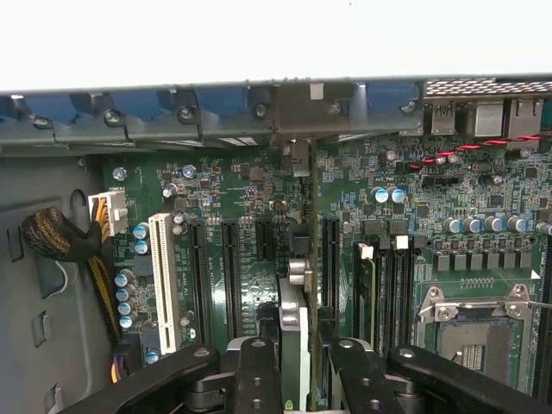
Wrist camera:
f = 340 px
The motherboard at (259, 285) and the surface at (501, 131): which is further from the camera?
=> The motherboard at (259, 285)
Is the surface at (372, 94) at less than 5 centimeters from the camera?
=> No
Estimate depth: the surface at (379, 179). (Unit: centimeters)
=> 20.6 centimeters
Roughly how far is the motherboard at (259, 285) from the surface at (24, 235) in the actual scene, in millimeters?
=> 126 millimeters
